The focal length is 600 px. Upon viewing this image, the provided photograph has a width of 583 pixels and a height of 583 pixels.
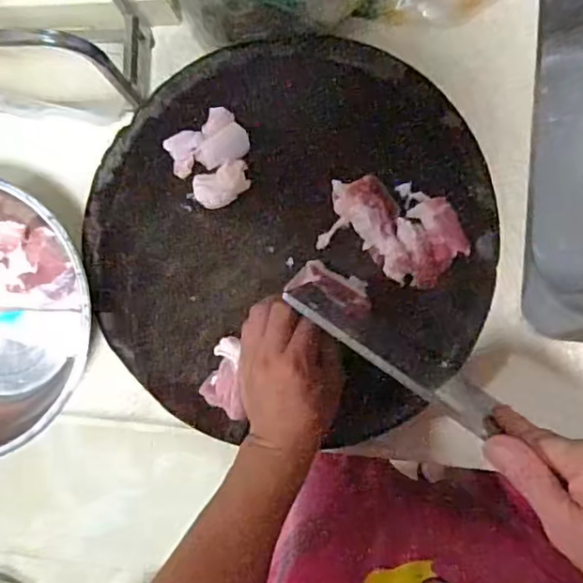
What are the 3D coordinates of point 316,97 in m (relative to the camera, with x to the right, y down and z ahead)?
(0.020, -0.172, 0.536)

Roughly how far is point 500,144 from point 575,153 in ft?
0.86

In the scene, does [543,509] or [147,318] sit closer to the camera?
[543,509]

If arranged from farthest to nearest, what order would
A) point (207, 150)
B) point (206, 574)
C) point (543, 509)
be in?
point (207, 150) > point (206, 574) > point (543, 509)

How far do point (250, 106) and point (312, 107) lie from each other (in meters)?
0.06

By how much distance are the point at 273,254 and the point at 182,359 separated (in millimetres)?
127

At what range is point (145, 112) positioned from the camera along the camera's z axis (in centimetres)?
54.5

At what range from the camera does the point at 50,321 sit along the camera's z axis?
574 millimetres

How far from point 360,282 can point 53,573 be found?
1.33 m

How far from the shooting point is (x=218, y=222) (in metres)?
0.54

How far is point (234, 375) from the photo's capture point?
0.51 m

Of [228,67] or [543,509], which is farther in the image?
[228,67]

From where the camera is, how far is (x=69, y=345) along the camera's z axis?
0.57m

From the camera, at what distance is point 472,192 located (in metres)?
0.52

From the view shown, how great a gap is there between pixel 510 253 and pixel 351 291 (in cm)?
15.3

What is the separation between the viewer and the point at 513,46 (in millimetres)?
563

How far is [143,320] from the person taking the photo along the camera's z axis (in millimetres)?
543

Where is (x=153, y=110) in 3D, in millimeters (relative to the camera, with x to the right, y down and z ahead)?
(-129, -168, 544)

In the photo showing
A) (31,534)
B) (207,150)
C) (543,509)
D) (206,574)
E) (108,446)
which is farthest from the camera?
(31,534)

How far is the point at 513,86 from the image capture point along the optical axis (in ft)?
1.86

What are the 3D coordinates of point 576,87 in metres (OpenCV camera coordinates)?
(0.340, -0.245, 0.762)

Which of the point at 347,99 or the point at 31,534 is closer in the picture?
the point at 347,99

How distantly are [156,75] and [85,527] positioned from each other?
4.174 feet
